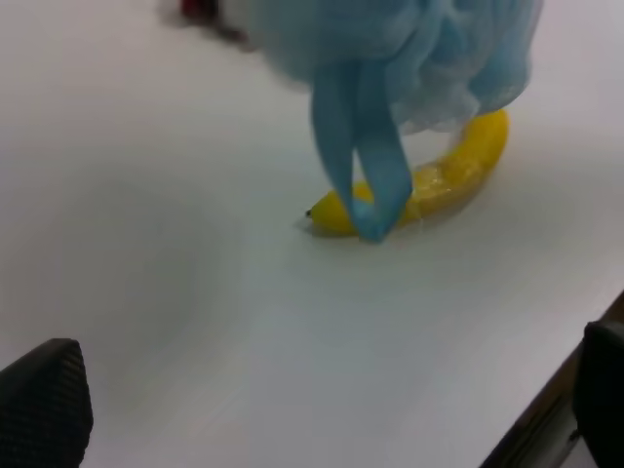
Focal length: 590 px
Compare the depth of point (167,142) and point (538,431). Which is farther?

point (167,142)

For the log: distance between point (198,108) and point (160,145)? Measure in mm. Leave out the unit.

46

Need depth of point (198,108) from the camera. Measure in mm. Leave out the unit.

492

